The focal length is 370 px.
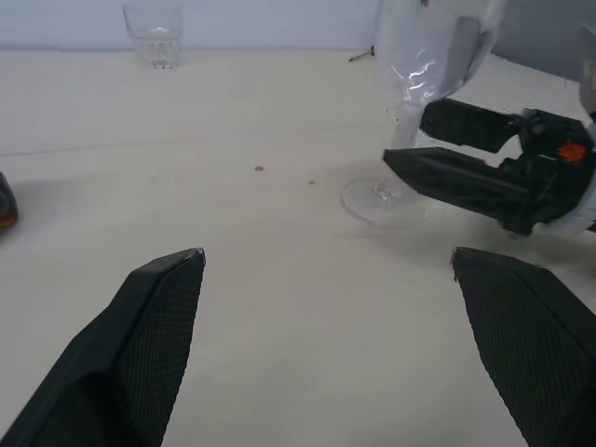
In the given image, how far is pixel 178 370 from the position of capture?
80 mm

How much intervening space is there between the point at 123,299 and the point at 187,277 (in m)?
0.021

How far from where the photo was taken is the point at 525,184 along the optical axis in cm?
18.9

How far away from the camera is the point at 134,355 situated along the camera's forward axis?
62 millimetres

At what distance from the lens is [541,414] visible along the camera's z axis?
67 mm

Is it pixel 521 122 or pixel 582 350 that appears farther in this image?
pixel 521 122

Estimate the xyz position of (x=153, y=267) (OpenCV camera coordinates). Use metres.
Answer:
(-0.032, 0.009, 0.081)

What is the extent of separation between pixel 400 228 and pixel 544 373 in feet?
0.649

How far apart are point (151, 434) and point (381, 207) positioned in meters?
0.239

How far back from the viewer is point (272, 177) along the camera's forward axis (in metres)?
0.311

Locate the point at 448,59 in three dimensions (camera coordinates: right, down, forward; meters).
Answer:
(0.081, -0.091, 0.196)

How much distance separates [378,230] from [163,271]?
0.655ft

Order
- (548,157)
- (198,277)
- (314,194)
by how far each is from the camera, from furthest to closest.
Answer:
1. (314,194)
2. (548,157)
3. (198,277)

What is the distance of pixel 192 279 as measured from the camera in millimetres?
94

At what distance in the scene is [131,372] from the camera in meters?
0.061

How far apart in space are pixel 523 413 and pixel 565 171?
16.5 cm

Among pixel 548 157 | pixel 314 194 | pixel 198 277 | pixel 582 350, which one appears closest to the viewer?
pixel 582 350

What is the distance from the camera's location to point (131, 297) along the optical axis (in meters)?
0.069

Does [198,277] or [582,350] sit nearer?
[582,350]

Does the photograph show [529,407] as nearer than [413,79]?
Yes

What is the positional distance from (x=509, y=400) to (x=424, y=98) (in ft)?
0.581

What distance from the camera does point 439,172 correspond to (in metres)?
0.194

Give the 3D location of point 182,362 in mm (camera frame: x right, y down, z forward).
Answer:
(-26, 31, 84)
